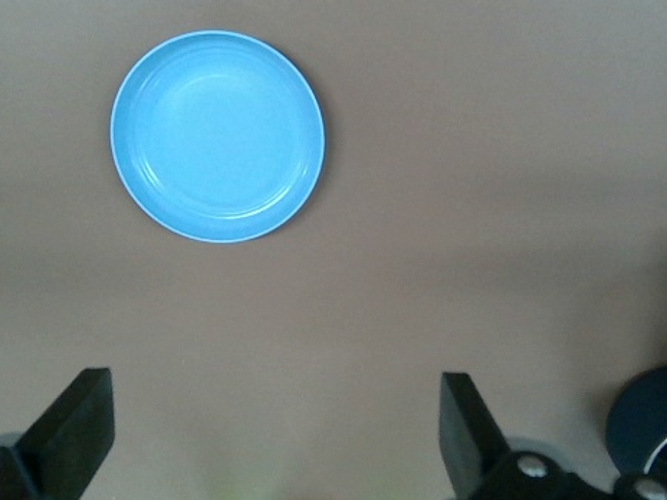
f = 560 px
In the image seen by the wrist camera, must the arm shift upward or downward to aim at the blue plate located at (217,127)? Answer in a sentence. Nudge it up.
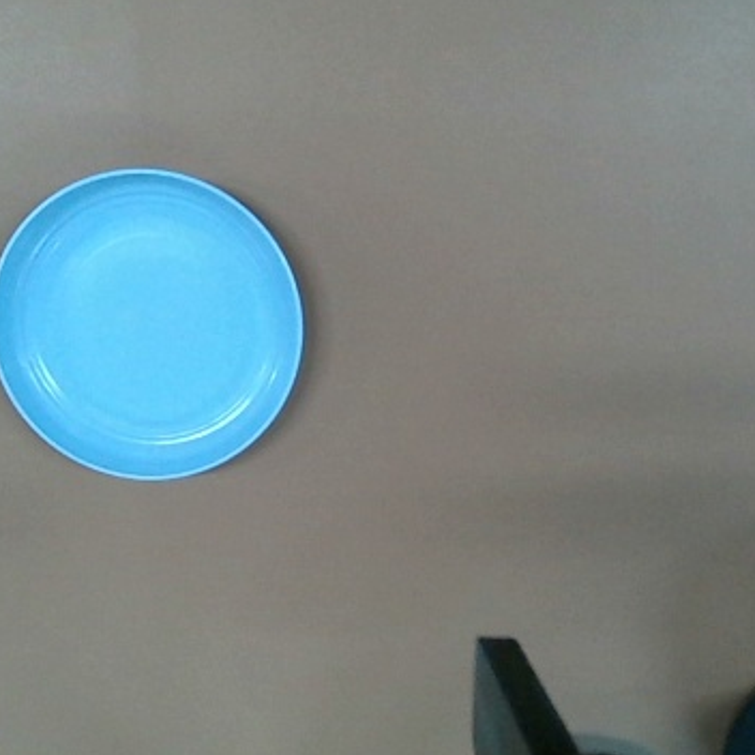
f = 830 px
In the image seen by the wrist camera, must the arm shift upward or downward to aim at the blue plate located at (146,303)? Answer in a sentence. Nudge it up.
